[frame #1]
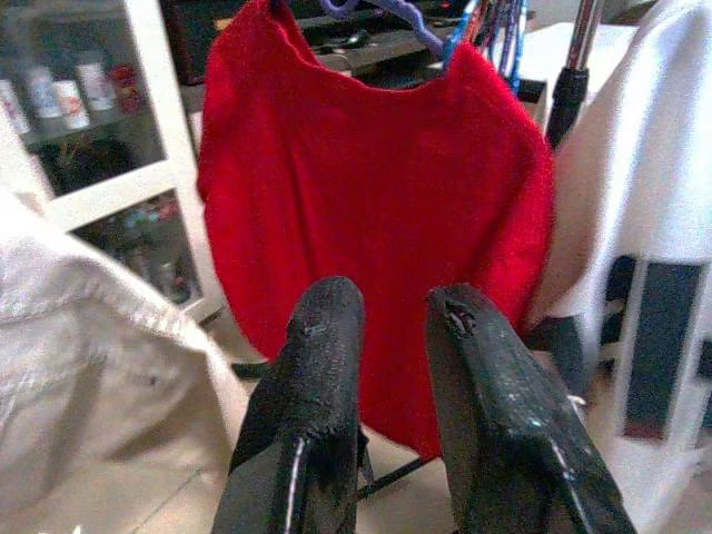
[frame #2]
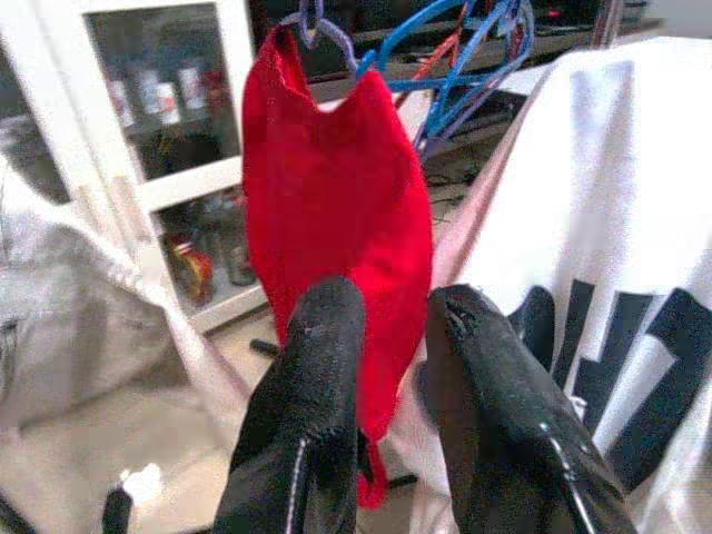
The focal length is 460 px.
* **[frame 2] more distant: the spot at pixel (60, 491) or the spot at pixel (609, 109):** the spot at pixel (60, 491)
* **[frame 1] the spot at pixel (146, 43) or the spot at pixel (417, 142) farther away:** the spot at pixel (146, 43)
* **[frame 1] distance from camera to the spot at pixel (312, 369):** 6.5 cm
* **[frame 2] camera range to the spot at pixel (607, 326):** 22.2 cm
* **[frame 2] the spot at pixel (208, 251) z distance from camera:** 107.6 cm
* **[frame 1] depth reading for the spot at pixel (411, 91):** 25.6 cm
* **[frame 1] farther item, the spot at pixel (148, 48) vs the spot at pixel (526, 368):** the spot at pixel (148, 48)
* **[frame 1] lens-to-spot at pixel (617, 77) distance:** 19.3 cm
